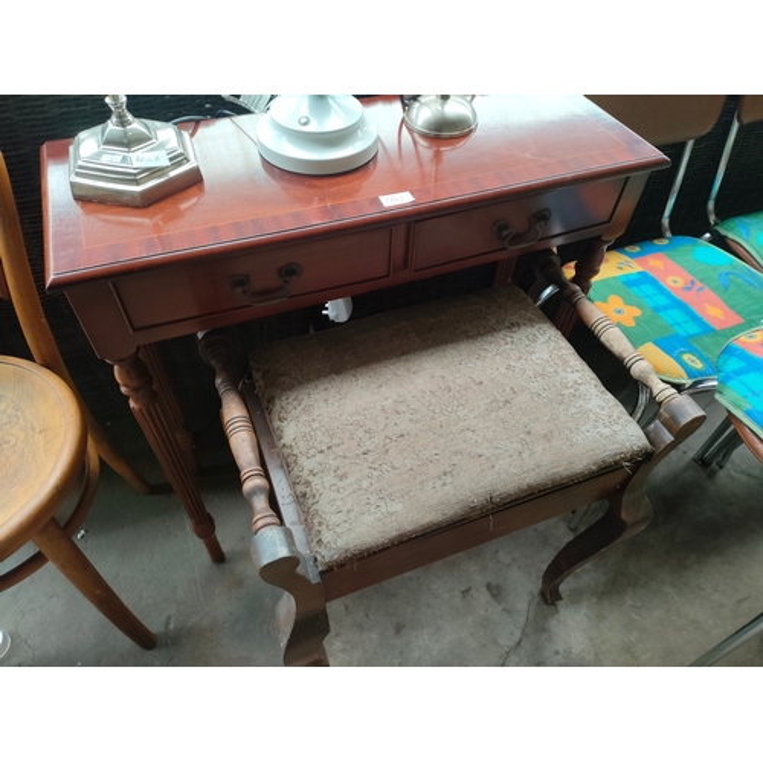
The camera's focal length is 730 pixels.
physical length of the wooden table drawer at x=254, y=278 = 37.2 cm
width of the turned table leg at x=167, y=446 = 4.3 cm
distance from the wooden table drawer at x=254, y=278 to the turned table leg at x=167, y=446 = 37.0 cm
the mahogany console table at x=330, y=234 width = 84.0 cm
